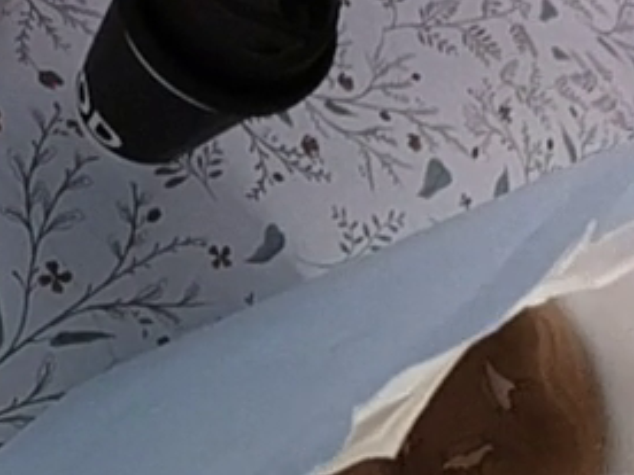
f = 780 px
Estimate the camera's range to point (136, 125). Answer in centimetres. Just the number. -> 31.2
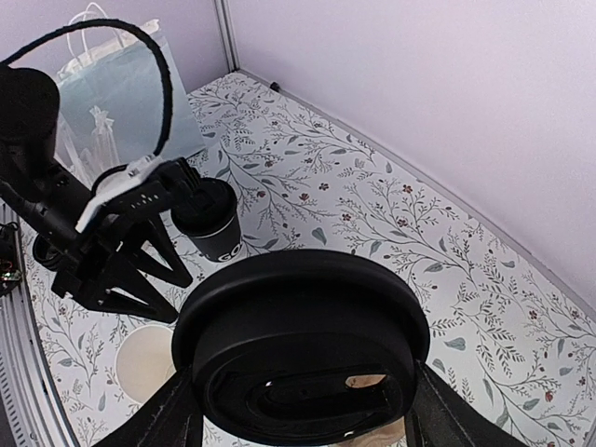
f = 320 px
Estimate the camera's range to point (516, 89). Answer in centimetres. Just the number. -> 33.0
